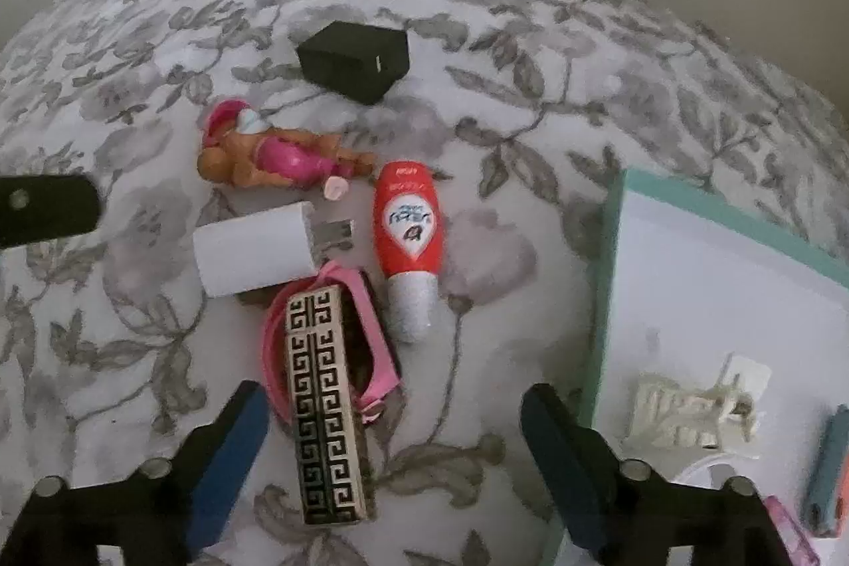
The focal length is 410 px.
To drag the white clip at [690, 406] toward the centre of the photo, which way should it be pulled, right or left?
left
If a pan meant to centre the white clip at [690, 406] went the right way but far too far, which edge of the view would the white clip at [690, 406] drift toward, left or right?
left
